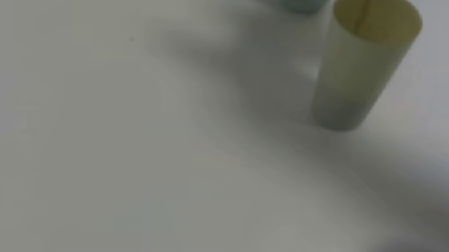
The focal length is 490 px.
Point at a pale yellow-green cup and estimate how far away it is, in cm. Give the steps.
Location: (373, 30)
Endpoints: (324, 53), (395, 69)
Size in pixels = √((395 - 324)² + (69 - 53)²) = 73 px
Physical size ≈ 5.0 cm
Distance = focal length × physical size / size in pixels = 490 × 5.0 / 73 = 33.6 cm
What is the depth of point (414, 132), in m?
0.405
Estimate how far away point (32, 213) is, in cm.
33.9
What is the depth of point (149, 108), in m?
0.413
